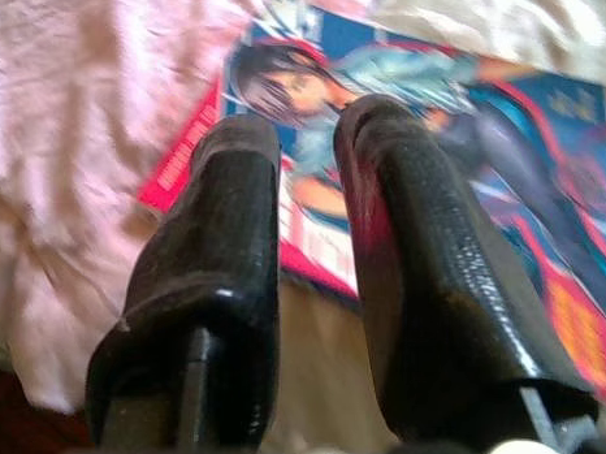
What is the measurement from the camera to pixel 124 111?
251mm

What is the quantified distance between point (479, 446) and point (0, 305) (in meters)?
0.233

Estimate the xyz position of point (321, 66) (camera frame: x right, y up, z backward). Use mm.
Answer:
(9, 84, -269)

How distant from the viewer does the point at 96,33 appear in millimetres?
267

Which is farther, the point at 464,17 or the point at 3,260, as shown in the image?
the point at 464,17

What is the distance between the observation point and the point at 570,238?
221mm

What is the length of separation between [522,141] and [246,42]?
0.149 metres

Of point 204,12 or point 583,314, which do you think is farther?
point 204,12

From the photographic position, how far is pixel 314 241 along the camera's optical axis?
0.223 meters

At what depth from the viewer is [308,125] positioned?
252 mm

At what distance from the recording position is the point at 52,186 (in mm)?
241

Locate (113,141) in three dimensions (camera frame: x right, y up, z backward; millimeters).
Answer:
(-92, 41, -247)

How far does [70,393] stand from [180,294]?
18.2 cm

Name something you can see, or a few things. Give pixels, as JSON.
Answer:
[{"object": "comic magazine", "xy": [464, 160]}]

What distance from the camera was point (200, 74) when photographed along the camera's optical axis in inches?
10.50

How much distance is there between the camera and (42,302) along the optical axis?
9.00 inches

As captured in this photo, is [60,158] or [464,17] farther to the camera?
[464,17]

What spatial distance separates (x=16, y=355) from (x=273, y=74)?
179 millimetres
